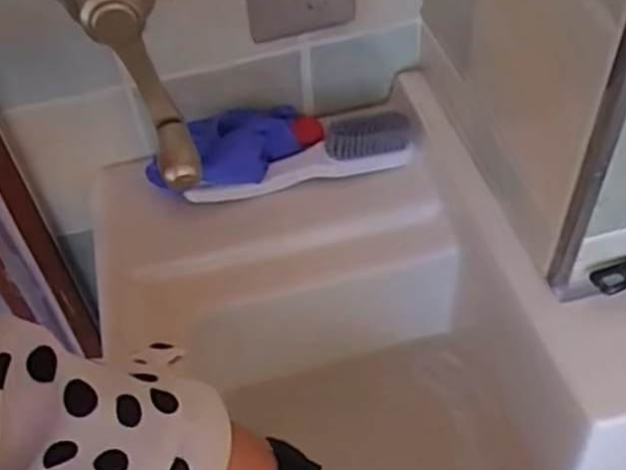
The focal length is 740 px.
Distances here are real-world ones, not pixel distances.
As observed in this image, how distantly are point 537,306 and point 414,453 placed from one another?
0.578ft

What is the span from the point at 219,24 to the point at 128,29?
5.50 inches

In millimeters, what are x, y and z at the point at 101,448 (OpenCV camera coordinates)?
(-90, 90, 312)

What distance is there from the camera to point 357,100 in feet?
2.15

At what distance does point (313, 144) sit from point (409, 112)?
8.3 centimetres

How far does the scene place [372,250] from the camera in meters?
0.60

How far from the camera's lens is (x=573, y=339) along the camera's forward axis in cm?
49.5

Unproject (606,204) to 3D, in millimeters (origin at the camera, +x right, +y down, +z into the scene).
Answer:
(175, -18, 450)

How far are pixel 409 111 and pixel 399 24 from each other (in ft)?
0.23

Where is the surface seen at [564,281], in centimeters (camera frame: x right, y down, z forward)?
(16.7, 3.1, 50.0)

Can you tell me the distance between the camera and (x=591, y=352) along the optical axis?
1.597 ft

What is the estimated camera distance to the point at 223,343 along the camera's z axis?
61.7cm

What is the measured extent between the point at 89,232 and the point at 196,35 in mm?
220

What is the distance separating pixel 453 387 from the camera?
0.60 m

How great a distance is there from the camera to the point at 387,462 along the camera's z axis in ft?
2.04

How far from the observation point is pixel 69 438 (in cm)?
30.5

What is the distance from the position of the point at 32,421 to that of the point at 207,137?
339 millimetres

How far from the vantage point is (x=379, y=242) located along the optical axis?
59.9cm
